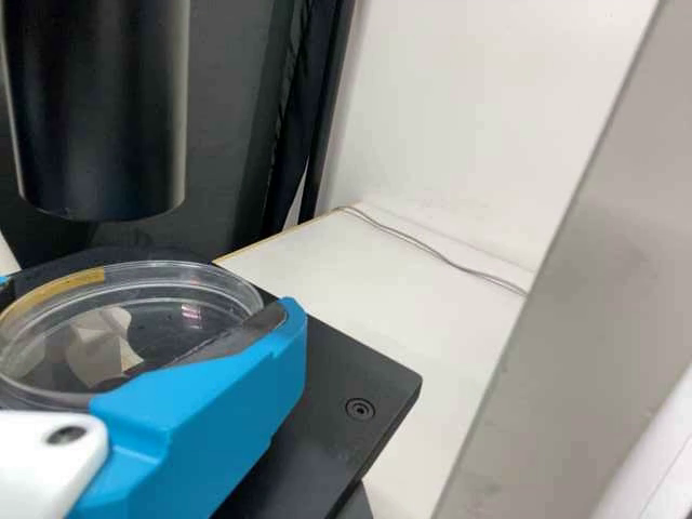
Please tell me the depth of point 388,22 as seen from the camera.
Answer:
30.8 in
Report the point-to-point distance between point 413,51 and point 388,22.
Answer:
2.4 in
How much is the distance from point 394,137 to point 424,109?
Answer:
2.8 in
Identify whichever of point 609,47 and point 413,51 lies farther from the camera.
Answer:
point 413,51
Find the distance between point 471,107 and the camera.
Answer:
30.1 in
